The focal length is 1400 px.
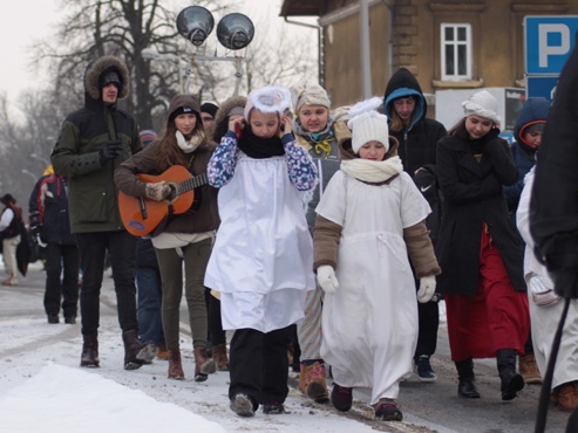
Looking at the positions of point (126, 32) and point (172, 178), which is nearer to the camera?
point (172, 178)

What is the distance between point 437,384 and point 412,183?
227cm

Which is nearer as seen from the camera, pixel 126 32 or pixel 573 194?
pixel 573 194

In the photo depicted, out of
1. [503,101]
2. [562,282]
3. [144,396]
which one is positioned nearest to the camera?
[562,282]

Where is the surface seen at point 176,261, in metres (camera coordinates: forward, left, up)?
(9.53, 0.76, -0.31)

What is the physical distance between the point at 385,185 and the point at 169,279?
6.73ft

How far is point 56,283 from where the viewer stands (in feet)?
48.9

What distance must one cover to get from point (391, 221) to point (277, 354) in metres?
1.00

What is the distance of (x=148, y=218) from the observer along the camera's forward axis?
31.3 ft

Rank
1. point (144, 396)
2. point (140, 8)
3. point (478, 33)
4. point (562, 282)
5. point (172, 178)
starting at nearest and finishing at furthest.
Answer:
point (562, 282), point (144, 396), point (172, 178), point (478, 33), point (140, 8)

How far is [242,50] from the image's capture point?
694 inches

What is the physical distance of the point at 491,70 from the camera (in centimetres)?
4450

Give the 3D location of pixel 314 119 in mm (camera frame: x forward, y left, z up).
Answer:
(9458, -174, 651)

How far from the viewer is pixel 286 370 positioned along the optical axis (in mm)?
8032

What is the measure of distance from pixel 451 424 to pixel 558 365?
854 millimetres

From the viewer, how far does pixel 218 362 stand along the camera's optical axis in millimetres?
10414

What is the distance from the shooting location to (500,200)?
9.54m

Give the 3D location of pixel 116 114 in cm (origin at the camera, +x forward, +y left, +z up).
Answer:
(1028, 126, 75)

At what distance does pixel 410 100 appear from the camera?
33.4ft

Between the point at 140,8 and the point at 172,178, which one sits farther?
the point at 140,8

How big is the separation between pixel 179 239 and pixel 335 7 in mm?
41612

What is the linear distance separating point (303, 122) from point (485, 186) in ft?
4.27

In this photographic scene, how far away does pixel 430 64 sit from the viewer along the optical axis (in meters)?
44.4
